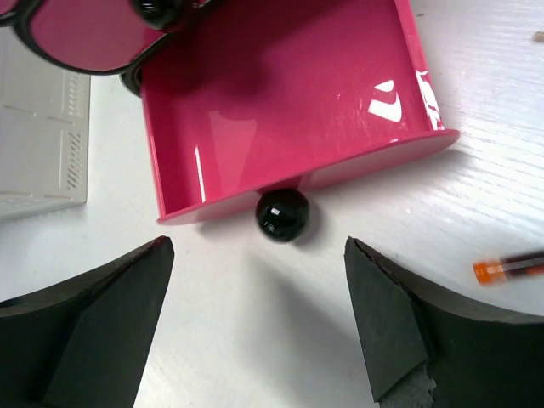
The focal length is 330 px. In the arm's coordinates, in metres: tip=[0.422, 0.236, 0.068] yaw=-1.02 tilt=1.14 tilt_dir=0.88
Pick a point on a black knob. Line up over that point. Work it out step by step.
Black knob: pixel (283, 213)
Where the gripper would land: (316, 249)
Offset right in the image ~ -0.001 m
Offset up in the image ~ 0.017 m
Image right, in the arm's axes = (cos(yaw), sin(yaw)) = (cos(-1.02), sin(-1.02)) = (0.523, -0.852)
Image up, in the arm's axes = (-sin(yaw), cos(yaw)) = (0.852, 0.523)
Move = offset right * image right + offset up * image up = -0.001 * (0.523, -0.852) + 0.017 * (0.852, 0.523) = (0.014, 0.010) m
Goal = tip + move = (0.422, 0.236) + (0.014, 0.010) = (0.436, 0.246) m
Distance to move = sqrt(0.014**2 + 0.010**2) = 0.017 m
Lined up before moving (within 0.02 m)? 0.017 < 0.02, so yes
